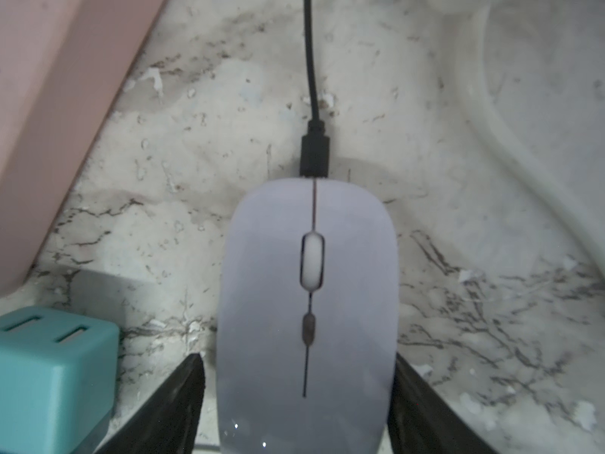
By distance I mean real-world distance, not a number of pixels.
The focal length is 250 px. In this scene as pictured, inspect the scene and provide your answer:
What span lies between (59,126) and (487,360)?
17.0cm

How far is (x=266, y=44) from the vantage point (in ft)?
0.292

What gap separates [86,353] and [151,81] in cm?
9.0

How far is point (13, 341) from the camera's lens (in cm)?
7.4

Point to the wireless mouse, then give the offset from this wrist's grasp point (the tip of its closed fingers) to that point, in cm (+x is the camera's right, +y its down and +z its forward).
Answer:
(307, 314), offset (0.7, -2.5, -1.8)

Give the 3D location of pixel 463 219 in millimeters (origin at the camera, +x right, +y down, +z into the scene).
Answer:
(59, -3, 99)

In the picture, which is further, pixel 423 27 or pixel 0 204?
pixel 423 27

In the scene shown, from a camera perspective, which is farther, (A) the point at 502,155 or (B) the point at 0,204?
(A) the point at 502,155

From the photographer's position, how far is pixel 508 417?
108 mm

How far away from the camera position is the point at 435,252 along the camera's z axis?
10.0cm

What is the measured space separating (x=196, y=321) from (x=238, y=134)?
0.070m

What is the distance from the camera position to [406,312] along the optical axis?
4.00 inches

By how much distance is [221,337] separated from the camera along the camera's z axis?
0.256 feet

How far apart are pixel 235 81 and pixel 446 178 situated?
0.084 meters

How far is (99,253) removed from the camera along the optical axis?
0.094 m

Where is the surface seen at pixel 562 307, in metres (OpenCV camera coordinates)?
(0.099, 0.029, 0.104)

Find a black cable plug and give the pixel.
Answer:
[314,153]

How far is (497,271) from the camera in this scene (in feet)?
0.332
